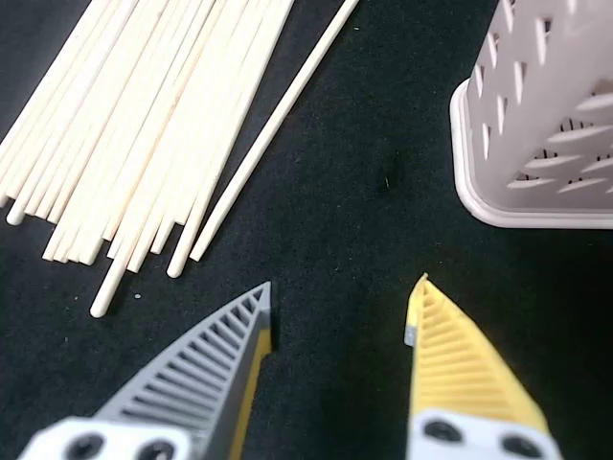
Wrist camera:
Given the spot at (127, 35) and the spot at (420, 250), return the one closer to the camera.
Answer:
When the spot at (127, 35) and the spot at (420, 250) are compared by distance to the camera, the closer is the spot at (420, 250).
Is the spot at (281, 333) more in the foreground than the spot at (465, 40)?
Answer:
Yep
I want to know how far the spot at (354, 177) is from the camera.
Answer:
From the viewpoint of this photo, the spot at (354, 177) is 18.6 centimeters away.
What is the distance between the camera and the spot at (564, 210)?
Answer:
The distance between the lens and the spot at (564, 210) is 16.3 centimeters.
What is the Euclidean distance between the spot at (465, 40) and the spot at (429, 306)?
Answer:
The spot at (465, 40) and the spot at (429, 306) sit about 14.1 centimeters from each other.
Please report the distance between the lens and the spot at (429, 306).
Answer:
The spot at (429, 306) appears at a camera distance of 12.7 centimeters.
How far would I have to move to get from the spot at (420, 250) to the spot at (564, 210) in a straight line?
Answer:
Going straight from the spot at (420, 250) to the spot at (564, 210) covers 5.4 centimeters.
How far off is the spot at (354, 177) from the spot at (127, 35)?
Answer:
The straight-line distance between the spot at (127, 35) and the spot at (354, 177) is 14.0 centimeters.
